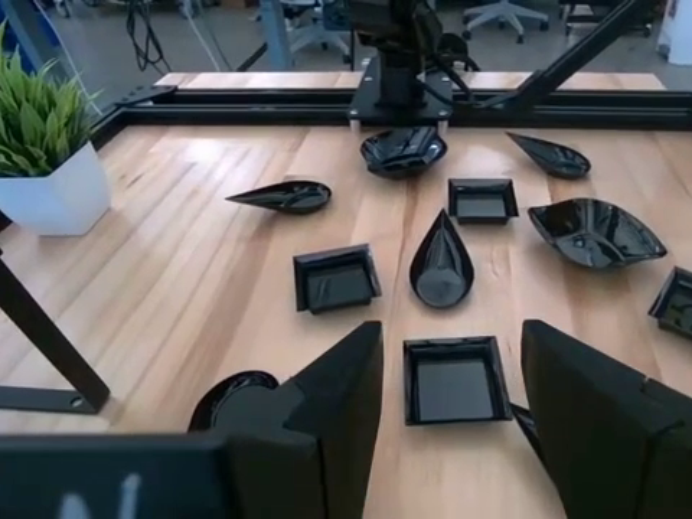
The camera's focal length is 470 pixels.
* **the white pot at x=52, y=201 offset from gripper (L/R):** Left by 0.32 m
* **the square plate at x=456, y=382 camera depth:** 0.30 m
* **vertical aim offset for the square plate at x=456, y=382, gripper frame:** Down by 0.12 m
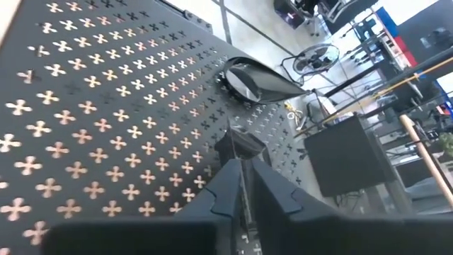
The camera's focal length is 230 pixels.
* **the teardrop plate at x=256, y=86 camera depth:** 0.19 m
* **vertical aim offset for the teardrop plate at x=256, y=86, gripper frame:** Up by 0.02 m
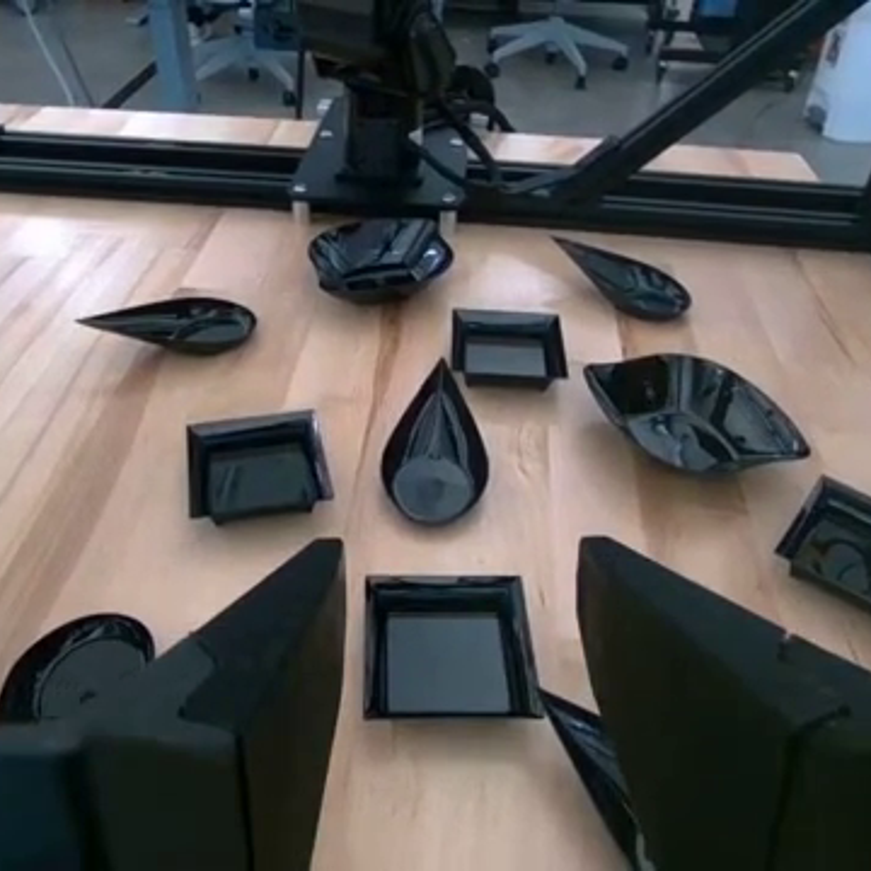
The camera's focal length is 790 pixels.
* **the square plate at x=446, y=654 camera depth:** 0.29 m
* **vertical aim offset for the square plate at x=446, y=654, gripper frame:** Down by 0.12 m
